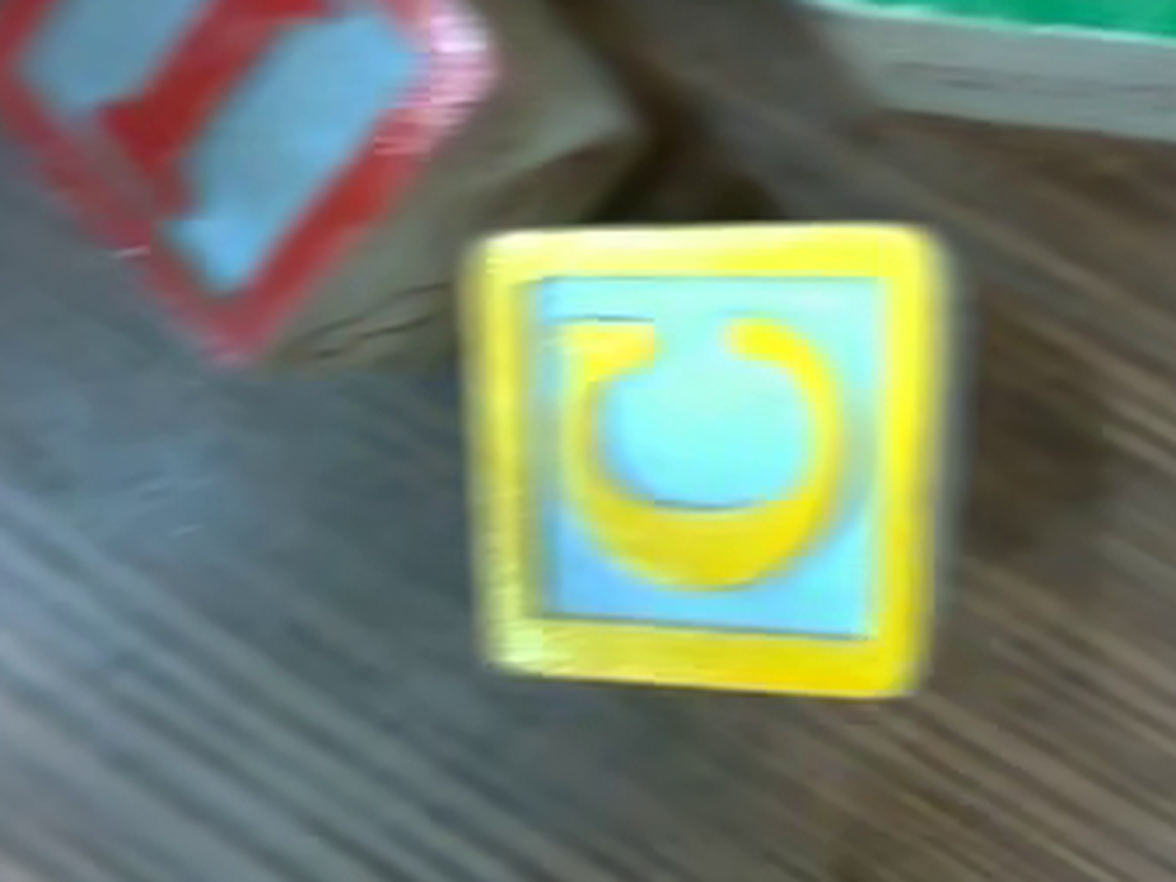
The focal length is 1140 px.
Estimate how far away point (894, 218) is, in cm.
9.4
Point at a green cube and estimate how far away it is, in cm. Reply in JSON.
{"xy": [1076, 8], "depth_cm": 6.1}
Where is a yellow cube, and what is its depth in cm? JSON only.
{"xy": [705, 460], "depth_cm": 7.4}
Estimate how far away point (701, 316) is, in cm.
7.1
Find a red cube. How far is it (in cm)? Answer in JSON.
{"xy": [236, 124], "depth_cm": 7.4}
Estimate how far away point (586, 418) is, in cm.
7.5
